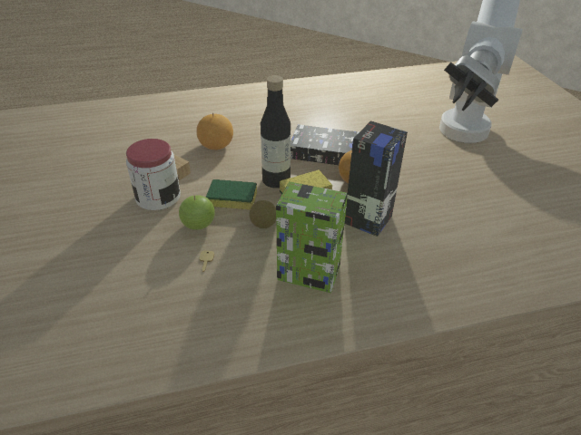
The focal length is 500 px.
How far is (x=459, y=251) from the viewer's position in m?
0.916

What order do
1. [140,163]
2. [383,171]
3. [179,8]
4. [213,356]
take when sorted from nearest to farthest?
1. [213,356]
2. [383,171]
3. [140,163]
4. [179,8]

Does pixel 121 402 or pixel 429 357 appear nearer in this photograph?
pixel 121 402

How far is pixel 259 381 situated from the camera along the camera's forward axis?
0.741 m

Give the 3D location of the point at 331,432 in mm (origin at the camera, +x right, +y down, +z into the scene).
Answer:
(119, 621, 1450)

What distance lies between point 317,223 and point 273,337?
189 millimetres

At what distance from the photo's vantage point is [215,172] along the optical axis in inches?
43.11

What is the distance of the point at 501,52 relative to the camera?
959mm

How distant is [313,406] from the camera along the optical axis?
1511mm

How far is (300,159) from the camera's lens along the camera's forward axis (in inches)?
44.51

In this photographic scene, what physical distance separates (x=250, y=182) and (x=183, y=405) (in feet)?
2.736

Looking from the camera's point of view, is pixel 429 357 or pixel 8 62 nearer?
pixel 429 357

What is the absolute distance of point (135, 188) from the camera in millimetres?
968

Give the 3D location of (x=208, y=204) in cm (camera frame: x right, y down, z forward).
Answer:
(-15.2, -2.4, 93.0)

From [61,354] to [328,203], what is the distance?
0.456 m

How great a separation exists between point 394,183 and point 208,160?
437 mm

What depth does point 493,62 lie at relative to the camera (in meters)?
0.934

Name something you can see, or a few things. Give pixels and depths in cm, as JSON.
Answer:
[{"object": "ball", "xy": [262, 214], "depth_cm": 92.3}, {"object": "box", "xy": [374, 177], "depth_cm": 86.7}]
